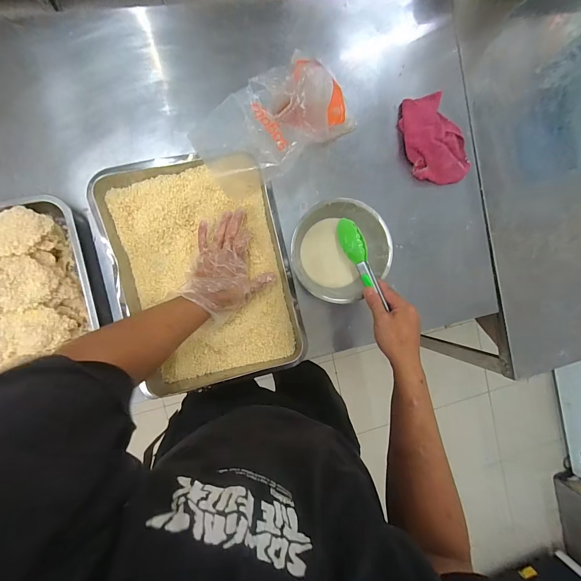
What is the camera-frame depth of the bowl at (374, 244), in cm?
54.5
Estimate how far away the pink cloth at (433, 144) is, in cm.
58.3
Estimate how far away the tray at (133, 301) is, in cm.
52.0
